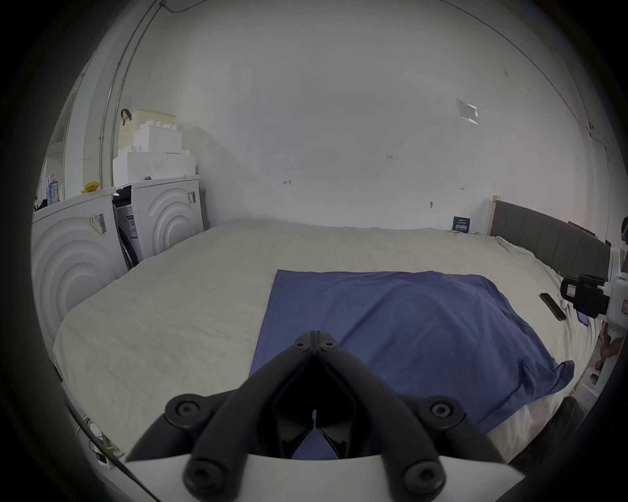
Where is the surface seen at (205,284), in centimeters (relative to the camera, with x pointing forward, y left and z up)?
(44.9, 29.7, -8.9)

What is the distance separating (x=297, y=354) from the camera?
3.27 inches

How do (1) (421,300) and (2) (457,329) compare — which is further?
(1) (421,300)

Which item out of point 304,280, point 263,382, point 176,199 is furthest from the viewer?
point 176,199

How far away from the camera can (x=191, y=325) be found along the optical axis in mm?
307

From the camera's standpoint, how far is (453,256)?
0.670 metres

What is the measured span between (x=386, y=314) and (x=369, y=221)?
89.6cm

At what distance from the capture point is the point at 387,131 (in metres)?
0.956

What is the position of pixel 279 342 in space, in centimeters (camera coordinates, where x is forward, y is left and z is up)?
(30.0, 6.1, -16.0)

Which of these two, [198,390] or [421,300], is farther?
[421,300]

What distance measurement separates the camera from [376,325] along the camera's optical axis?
13.36 inches

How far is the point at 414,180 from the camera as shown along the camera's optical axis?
3.469ft

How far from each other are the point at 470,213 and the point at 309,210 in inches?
49.11

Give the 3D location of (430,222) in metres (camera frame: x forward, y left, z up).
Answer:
(1.147, -0.825, 0.207)

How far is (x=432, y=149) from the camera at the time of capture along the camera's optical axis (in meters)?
0.964

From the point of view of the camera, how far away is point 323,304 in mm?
404

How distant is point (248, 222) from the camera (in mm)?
1125

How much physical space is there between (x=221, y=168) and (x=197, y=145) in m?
0.297

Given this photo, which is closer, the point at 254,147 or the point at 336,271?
the point at 336,271

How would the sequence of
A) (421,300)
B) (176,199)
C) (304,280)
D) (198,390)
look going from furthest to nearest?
(176,199), (304,280), (421,300), (198,390)

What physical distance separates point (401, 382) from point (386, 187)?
111.5cm

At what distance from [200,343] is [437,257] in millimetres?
822

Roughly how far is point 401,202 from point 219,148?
129.4 cm
